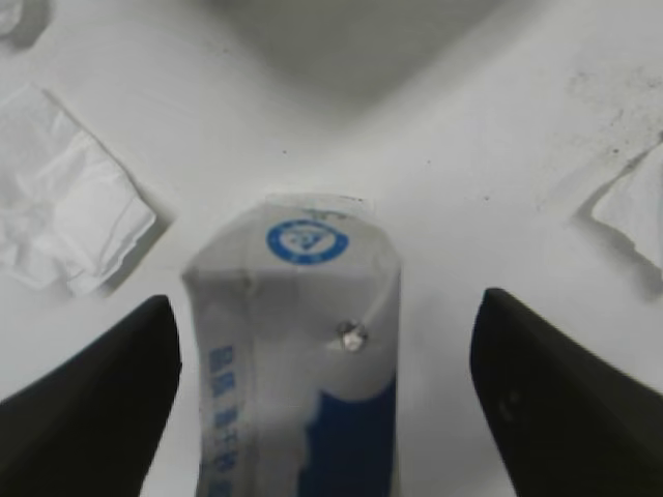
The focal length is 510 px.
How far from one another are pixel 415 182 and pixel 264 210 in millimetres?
57

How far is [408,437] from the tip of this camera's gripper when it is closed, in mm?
100

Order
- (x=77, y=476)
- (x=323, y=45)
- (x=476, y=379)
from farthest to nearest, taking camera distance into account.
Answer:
(x=323, y=45) > (x=476, y=379) > (x=77, y=476)

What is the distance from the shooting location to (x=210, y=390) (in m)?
0.089

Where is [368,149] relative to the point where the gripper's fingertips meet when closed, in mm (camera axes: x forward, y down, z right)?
(63, -55, 14)

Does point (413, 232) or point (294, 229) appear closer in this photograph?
point (294, 229)

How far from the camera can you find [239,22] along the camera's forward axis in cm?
17.9

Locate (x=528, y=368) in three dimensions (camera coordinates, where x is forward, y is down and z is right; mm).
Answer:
(94, 25, 36)

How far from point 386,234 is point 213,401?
0.110 m

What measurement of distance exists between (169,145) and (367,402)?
0.134m

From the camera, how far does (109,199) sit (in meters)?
0.174

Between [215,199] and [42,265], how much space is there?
0.198 ft

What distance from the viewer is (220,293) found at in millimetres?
84

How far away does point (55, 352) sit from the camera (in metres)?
0.196

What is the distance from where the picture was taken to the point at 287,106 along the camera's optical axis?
0.600ft

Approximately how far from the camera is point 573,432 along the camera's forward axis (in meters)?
0.079

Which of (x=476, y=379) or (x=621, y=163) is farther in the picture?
(x=621, y=163)

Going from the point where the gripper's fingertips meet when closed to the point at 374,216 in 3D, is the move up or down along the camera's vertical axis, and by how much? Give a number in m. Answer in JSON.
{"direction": "up", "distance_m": 0.030}

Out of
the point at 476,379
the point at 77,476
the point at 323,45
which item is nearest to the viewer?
the point at 77,476

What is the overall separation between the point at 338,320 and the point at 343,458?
0.081 feet

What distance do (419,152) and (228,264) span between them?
11.6cm

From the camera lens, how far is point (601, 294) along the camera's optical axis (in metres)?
0.190

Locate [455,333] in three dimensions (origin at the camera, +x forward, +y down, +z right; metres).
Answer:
(0.193, 0.040, 0.046)

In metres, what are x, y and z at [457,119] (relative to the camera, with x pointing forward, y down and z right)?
(0.183, -0.039, 0.044)

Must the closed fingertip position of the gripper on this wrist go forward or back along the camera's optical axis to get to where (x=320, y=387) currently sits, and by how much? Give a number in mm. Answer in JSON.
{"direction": "back", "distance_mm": 37}

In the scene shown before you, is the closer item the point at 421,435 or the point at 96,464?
the point at 96,464

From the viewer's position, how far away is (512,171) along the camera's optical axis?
185mm
